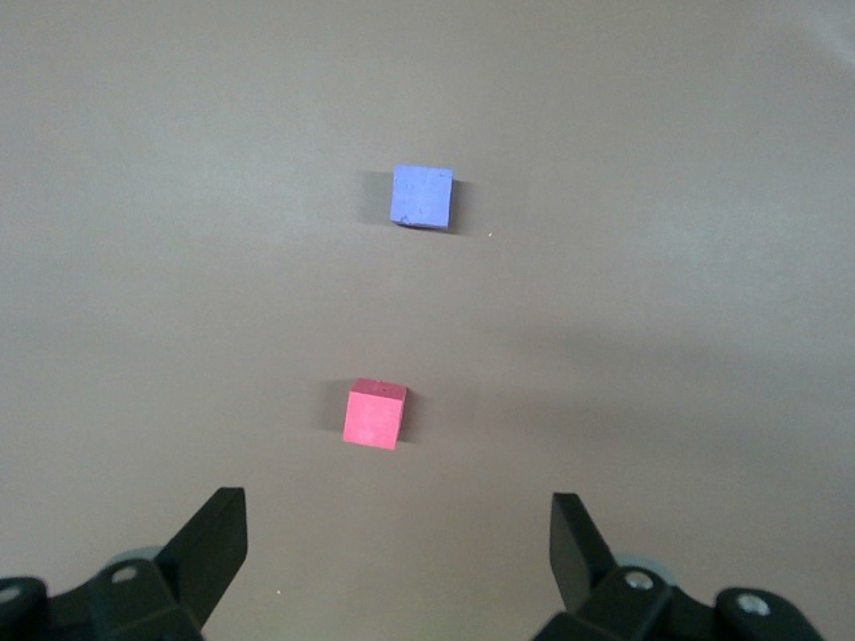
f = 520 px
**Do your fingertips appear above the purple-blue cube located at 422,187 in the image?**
no

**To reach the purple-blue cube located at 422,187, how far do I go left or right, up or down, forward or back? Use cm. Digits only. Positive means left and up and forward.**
[0.0, 17.3, 39.3]

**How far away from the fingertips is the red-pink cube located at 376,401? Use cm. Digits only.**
41.2

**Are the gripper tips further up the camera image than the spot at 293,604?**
yes

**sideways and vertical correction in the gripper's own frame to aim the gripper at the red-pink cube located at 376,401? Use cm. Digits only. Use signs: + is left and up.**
[5.2, -5.6]

